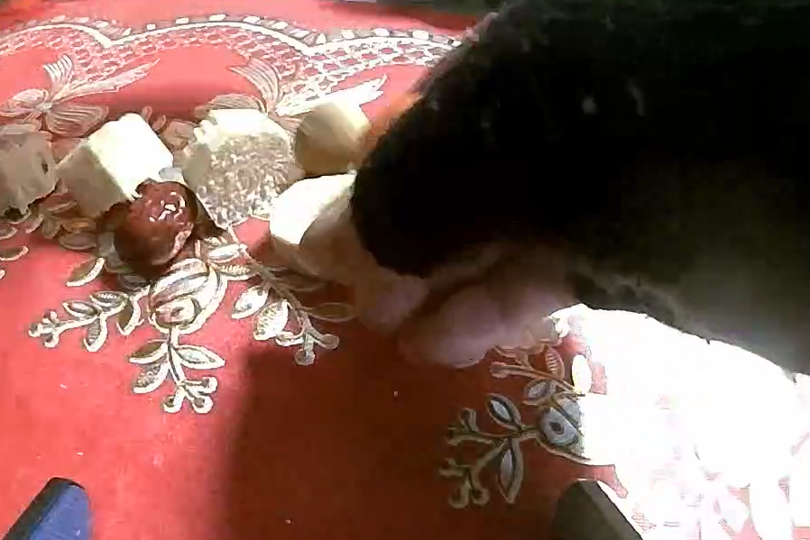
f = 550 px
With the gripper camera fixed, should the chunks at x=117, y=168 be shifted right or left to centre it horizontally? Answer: Right
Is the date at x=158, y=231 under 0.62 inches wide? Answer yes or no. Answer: No
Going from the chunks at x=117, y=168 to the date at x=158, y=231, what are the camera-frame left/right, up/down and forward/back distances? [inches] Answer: Right by 0.5 inches, down by 0.8 inches, back by 0.1 inches
